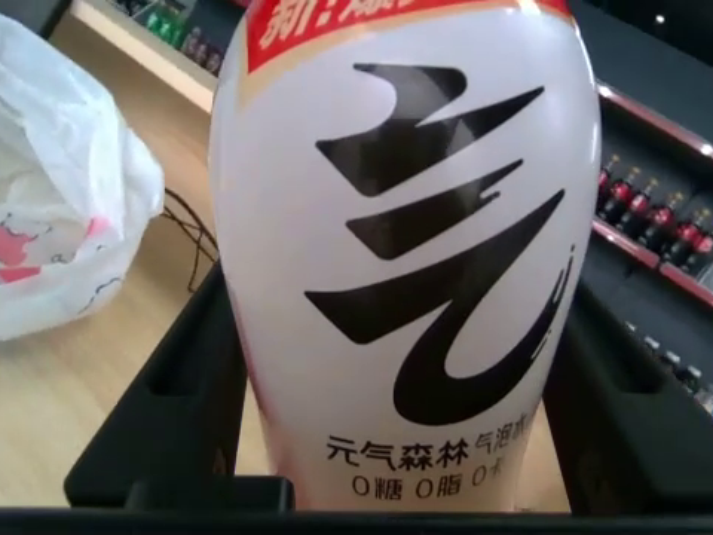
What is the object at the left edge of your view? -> It is a white plastic bag with some pink markings.
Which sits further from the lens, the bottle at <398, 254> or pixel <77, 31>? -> Pixel <77, 31>
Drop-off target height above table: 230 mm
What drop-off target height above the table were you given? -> 230 mm
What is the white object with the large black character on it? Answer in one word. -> Bottle
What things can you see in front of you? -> I can see a white drink bottle between black gripper fingers, a white plastic bag, a dark cord, a wooden surface and shelves of bottles.
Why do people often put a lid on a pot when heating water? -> A lid keeps the heat in, so the water boils faster.
